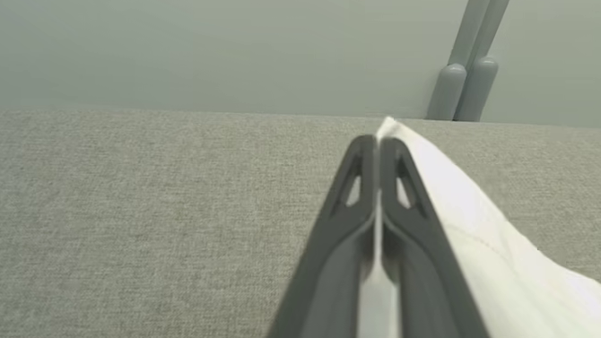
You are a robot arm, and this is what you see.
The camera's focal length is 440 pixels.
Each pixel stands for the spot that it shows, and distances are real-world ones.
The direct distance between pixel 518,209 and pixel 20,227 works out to 23.5 cm.
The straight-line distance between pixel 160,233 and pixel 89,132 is 8.8 cm.
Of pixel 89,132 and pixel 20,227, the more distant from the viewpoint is pixel 89,132.
